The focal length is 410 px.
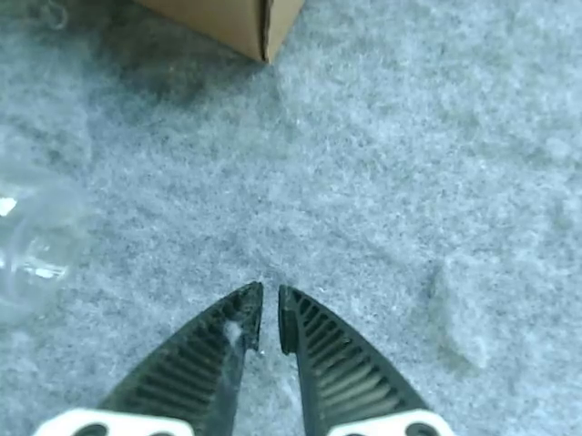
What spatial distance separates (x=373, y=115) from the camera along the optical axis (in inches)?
5.58

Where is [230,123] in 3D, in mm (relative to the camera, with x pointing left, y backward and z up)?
(20, -140, 32)

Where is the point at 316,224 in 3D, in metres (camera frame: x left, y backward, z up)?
(-0.009, -0.137, -0.002)

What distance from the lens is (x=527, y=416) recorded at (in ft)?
0.429

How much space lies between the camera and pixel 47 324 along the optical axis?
13.0 centimetres

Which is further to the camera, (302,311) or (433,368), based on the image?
(433,368)

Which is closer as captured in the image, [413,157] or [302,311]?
[302,311]

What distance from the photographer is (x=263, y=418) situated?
0.129 meters

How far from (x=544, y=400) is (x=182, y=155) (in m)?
0.143

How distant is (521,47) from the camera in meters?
0.147

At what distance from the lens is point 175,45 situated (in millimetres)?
143

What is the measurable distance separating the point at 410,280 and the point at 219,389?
75mm

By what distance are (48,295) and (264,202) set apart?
7.4 cm

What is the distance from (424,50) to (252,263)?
0.096 meters

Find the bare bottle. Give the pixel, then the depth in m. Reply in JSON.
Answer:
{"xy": [26, 247], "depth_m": 0.133}

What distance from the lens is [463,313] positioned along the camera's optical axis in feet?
0.440

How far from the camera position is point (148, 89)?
0.141 meters
